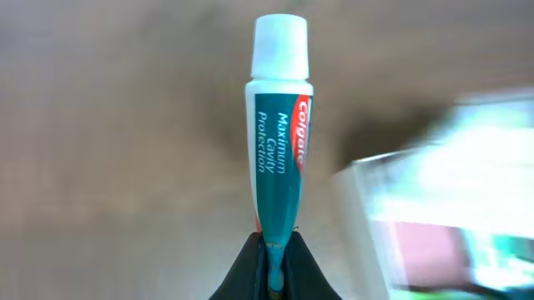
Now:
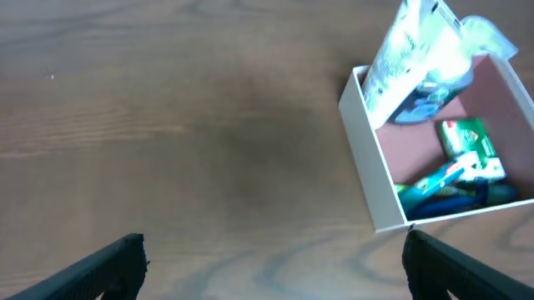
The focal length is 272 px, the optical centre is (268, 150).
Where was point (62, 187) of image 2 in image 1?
out of view
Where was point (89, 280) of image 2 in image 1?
on the gripper
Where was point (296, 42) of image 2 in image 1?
hidden
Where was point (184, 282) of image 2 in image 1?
out of view
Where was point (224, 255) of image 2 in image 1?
out of view
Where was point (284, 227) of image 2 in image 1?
out of view
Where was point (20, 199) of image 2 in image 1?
out of view
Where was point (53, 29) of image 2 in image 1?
out of view
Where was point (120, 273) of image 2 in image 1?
on the gripper
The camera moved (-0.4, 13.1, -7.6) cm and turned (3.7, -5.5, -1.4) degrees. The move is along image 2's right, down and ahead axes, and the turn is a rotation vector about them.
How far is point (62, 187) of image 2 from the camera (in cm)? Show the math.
Same point in image 1: out of view, so can't triangulate
Depth by eye ≈ 38.0 cm
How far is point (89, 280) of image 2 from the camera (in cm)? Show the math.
Same point in image 1: it moves with the camera, so can't triangulate
Depth by eye ≈ 6.7 cm
